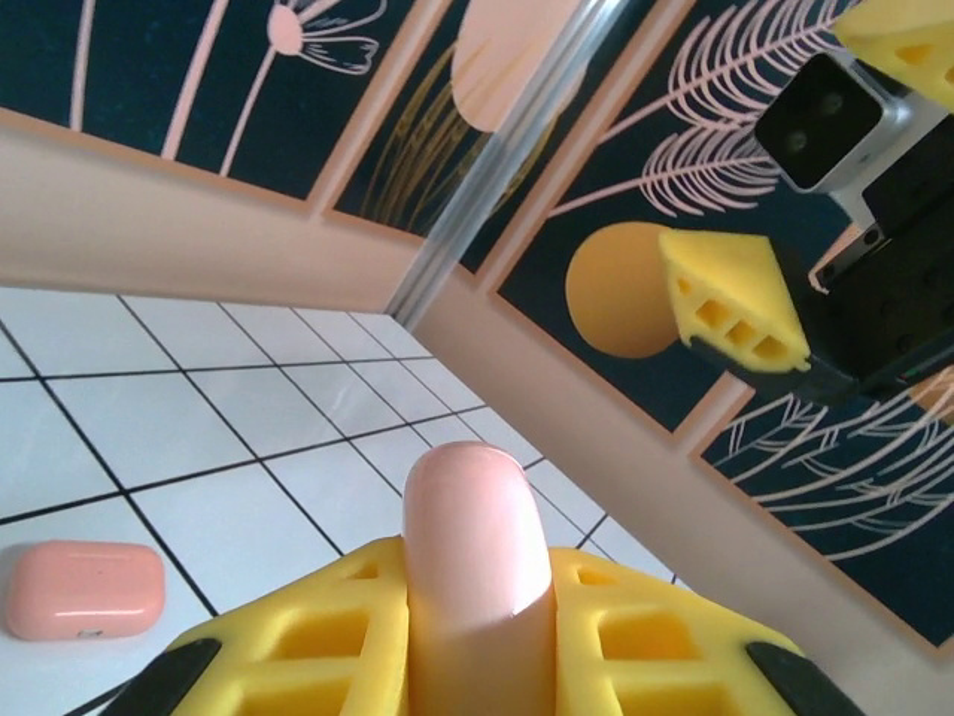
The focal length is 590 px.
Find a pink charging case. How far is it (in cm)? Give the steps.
Location: (75, 589)
Endpoints: (85, 542), (85, 637)
Apparent size = 637 - 542 = 95 px
Actual size ~ 4.1 cm
Distance = focal length * actual size / apparent size = 590 * 4.1 / 95 = 25.5 cm
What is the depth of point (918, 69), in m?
0.137
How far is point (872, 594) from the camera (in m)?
0.653
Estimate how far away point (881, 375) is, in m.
0.197
